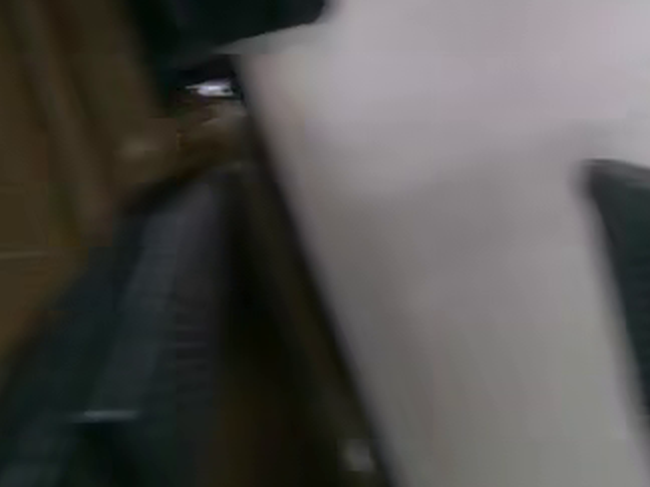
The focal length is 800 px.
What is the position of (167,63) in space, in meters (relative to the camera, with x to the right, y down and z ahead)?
(-0.021, -0.024, 0.105)

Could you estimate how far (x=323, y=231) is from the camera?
0.353 ft

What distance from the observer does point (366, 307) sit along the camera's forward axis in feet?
0.348

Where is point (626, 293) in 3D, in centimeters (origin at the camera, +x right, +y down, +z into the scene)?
(3.3, 0.5, 8.9)

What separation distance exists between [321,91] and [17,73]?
0.135 feet

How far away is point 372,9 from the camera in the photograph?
11.3 centimetres

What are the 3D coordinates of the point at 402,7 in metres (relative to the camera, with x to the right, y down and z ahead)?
(0.011, -0.035, 0.114)

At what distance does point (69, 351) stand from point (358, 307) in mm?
48

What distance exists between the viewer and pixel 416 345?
0.345 ft

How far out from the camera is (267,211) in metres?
0.106

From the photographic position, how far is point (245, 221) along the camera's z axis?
10.4 centimetres

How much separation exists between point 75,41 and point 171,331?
0.051 m

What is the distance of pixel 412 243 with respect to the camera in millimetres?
109

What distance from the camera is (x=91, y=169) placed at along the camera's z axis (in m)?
0.101

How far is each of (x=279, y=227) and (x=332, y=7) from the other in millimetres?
33

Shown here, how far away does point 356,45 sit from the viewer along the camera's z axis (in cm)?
11.2
